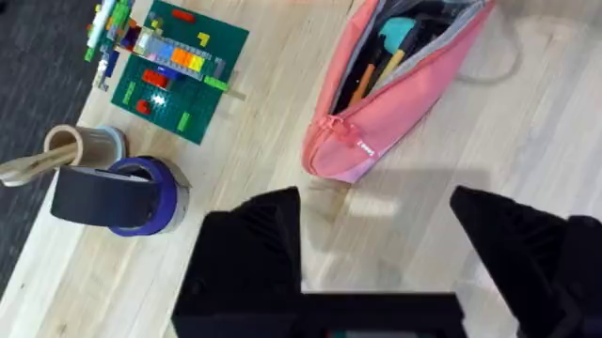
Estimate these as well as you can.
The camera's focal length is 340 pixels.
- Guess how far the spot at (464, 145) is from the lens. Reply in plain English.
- It's about 36.2 cm away.
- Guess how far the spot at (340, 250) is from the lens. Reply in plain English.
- It's about 38.7 cm away.
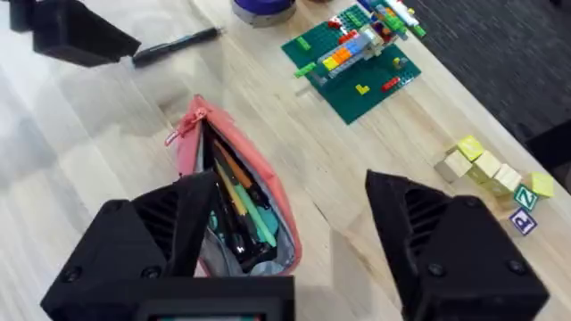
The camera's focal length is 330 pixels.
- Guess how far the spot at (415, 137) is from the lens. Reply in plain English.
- It's about 47.9 cm away.
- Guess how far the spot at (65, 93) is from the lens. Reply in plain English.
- It's about 43.8 cm away.
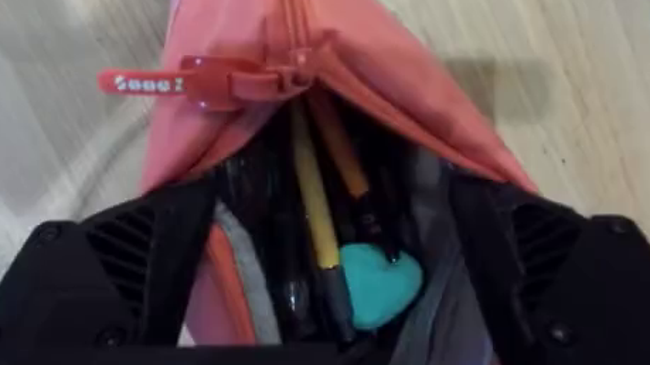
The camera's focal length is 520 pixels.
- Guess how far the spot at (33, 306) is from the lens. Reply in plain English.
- It's about 11.6 cm away.
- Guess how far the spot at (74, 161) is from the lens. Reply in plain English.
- It's about 24.9 cm away.
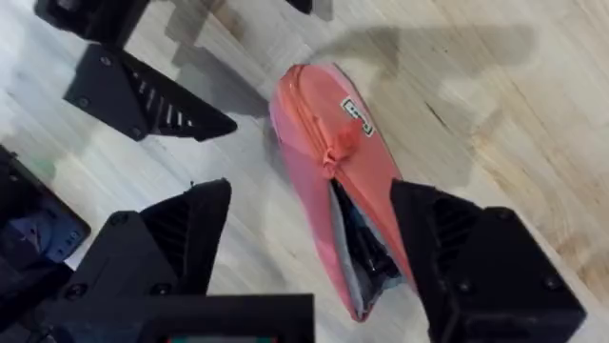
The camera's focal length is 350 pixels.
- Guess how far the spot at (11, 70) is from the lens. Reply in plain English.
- It's about 37.5 cm away.
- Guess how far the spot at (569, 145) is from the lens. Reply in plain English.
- It's about 31.5 cm away.
